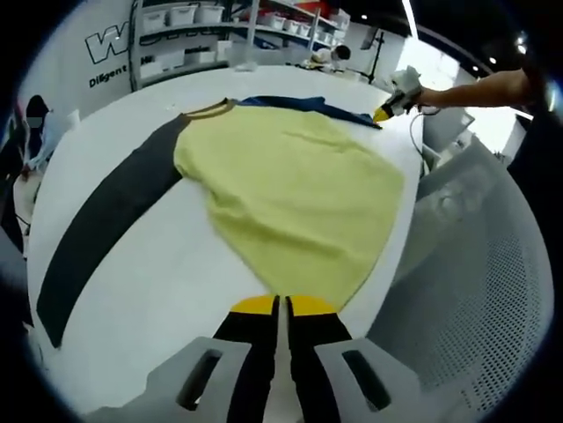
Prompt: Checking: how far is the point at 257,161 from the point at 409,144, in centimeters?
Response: About 44.9 centimeters.

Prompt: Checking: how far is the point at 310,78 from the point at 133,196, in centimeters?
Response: About 103.6 centimeters.

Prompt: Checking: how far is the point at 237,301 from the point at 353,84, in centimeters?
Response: About 148.4 centimeters.

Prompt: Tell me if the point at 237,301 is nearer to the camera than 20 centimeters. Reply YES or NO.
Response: YES.

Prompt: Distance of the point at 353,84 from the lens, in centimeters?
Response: About 108.3 centimeters.

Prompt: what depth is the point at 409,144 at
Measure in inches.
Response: About 16.7 inches.

